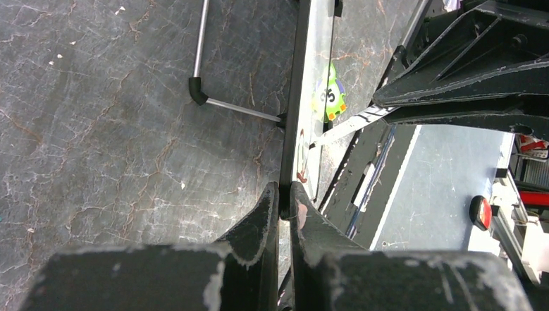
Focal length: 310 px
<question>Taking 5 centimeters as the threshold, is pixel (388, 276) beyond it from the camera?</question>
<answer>no</answer>
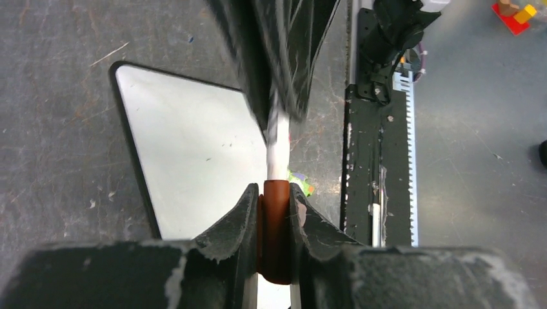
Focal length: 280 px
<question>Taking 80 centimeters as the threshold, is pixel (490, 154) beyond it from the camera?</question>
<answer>no</answer>
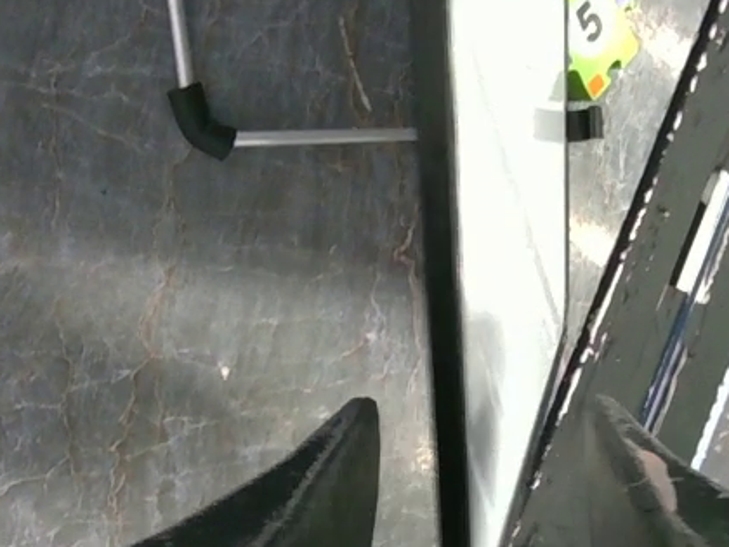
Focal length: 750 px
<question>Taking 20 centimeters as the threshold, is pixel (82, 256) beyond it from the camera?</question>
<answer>yes</answer>
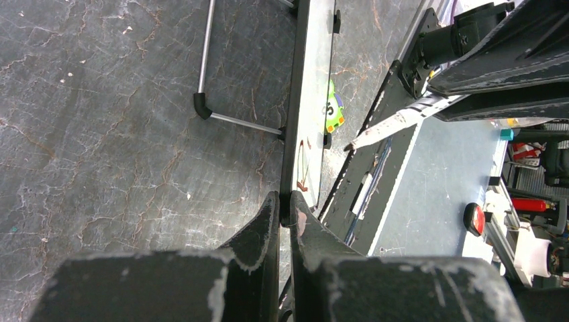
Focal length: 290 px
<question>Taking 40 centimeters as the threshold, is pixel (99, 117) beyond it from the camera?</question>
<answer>no</answer>
